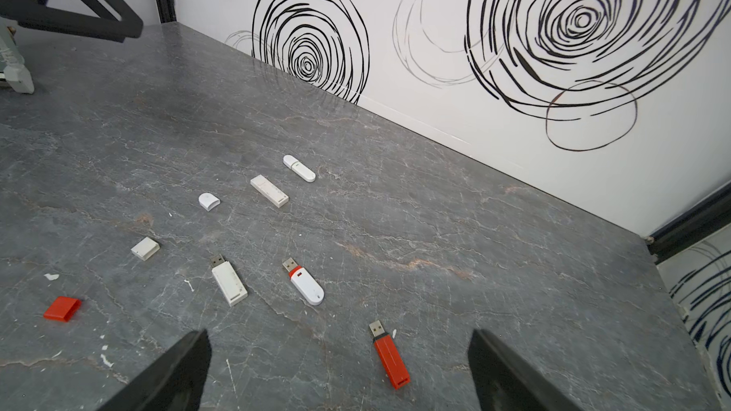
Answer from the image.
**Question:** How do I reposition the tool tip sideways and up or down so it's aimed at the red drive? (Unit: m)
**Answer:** right 0.045, then down 0.151

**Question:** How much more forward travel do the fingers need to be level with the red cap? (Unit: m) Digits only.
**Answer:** 0.093

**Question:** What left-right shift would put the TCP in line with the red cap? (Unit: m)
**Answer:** left 0.230

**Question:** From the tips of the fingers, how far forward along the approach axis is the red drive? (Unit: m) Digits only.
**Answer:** 0.095

